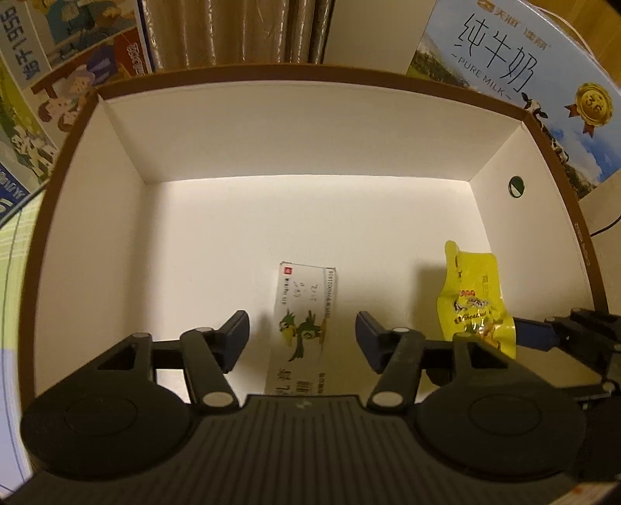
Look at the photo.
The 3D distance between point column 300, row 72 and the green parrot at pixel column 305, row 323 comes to 0.159 m.
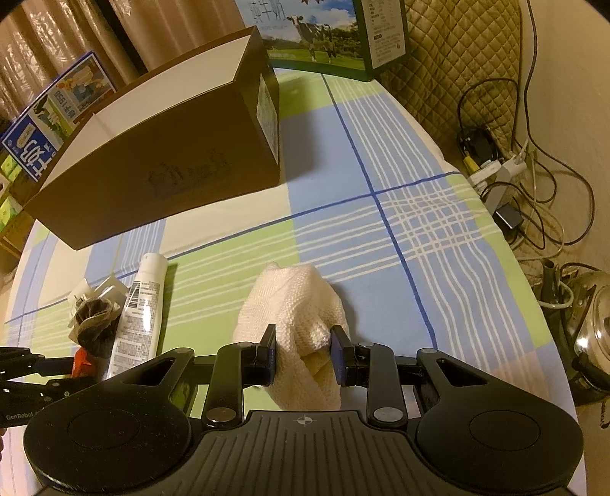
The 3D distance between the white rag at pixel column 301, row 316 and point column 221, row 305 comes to 0.120 m.
